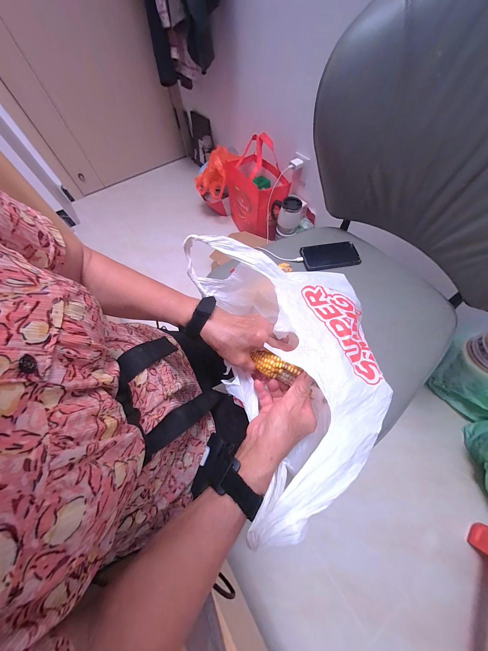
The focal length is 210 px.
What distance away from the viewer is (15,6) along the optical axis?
35.45 inches

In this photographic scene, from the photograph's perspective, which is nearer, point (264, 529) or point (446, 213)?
point (264, 529)

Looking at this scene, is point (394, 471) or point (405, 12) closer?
point (405, 12)

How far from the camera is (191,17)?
723 mm

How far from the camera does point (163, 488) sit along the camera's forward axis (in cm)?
28.6

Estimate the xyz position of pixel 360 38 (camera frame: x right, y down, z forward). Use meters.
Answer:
(0.195, -0.481, 0.360)

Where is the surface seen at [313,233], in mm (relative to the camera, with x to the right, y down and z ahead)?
(178, -238, 552)

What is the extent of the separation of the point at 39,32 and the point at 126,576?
6.287 feet

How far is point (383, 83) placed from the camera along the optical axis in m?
0.434

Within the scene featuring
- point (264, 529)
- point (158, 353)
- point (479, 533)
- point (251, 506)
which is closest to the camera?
point (264, 529)

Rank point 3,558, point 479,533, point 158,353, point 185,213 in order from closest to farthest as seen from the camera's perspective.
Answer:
point 3,558
point 158,353
point 479,533
point 185,213

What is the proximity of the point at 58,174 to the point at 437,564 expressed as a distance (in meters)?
2.396

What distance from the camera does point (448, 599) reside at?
1.763 feet

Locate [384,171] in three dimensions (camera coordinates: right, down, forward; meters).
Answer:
(0.297, -0.324, 0.453)

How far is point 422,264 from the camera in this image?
504 millimetres

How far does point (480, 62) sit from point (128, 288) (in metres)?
0.585

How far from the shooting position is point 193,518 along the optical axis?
0.690 ft

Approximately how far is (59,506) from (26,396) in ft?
0.226

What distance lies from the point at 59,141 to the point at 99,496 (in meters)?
1.898

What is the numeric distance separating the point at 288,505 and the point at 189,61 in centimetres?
149.6

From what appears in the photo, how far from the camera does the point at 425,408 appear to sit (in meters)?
0.746

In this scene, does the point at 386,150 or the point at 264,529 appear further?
the point at 386,150

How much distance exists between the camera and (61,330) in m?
0.163
